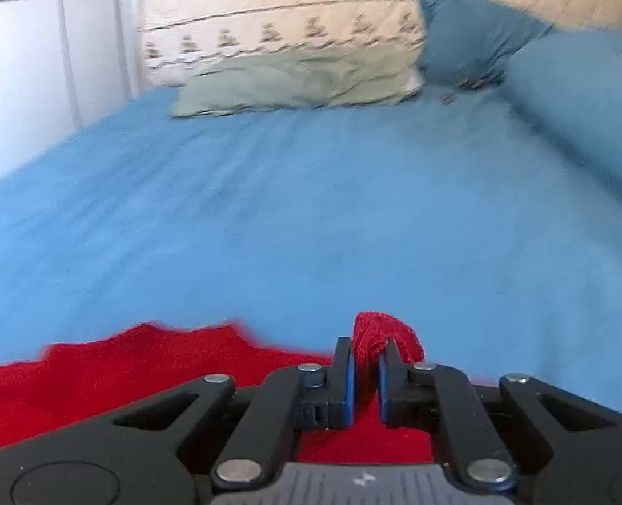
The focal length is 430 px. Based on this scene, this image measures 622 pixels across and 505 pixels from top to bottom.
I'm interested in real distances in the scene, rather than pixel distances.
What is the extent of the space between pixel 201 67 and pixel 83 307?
125.2 centimetres

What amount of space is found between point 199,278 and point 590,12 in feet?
4.988

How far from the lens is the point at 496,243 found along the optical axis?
1.260 feet

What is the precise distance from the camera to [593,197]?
1.458 feet

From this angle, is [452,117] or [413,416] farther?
[452,117]

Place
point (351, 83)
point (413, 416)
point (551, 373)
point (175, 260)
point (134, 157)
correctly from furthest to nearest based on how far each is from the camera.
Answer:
point (351, 83), point (134, 157), point (175, 260), point (551, 373), point (413, 416)

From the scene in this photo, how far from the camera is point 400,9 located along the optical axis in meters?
1.196

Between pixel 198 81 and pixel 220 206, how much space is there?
2.272ft

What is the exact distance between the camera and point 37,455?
56mm

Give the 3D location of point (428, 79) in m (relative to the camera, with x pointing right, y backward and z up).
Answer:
(0.337, -1.144, 0.515)

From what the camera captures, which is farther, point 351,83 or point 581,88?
point 351,83

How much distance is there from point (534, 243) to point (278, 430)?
0.381 meters

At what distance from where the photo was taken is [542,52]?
0.724m

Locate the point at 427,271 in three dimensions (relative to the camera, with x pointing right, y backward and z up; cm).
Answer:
(10.1, -35.7, -1.7)

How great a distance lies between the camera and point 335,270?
375 millimetres

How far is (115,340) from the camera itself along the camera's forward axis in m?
0.306

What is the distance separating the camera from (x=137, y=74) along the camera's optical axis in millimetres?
1558

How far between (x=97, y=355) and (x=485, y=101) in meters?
0.954

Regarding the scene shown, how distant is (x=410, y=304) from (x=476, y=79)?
1011 mm

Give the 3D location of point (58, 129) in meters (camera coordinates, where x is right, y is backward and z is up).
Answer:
(-0.847, -1.180, 0.401)

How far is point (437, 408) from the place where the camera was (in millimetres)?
78

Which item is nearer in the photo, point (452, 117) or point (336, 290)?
point (336, 290)

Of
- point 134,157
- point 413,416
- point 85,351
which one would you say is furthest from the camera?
point 134,157
